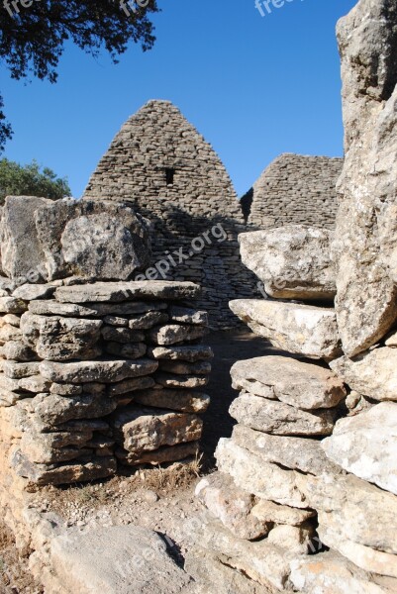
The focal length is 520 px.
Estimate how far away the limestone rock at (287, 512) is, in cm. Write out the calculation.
Edge pixels: (254, 503), (313, 517)
Actual span ≈ 25.4 cm
Span in the image = √((313 − 254)² + (517 − 503)²) = 61 px
Distance = focal length × actual span ÷ span in the image = 520 × 25.4 ÷ 61 = 216.5 cm
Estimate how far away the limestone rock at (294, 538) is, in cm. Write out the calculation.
Edge pixels: (266, 539), (313, 536)
Actual span ≈ 19.2 cm
Span in the image = √((313 − 266)² + (539 − 536)²) = 47 px
Distance = focal length × actual span ÷ span in the image = 520 × 19.2 ÷ 47 = 212.4 cm
